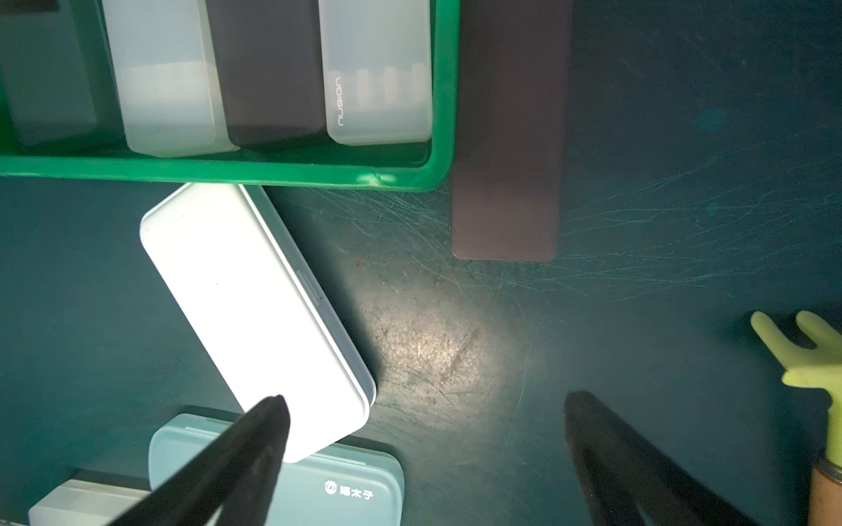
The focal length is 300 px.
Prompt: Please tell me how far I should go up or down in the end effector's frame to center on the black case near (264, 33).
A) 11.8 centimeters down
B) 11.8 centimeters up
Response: B

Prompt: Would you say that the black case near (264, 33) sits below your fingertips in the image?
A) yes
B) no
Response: B

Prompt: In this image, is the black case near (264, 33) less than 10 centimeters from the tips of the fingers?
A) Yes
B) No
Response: B

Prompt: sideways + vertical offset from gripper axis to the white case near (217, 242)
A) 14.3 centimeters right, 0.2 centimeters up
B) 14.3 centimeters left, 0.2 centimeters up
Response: B

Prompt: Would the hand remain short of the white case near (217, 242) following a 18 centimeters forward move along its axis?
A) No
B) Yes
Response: A

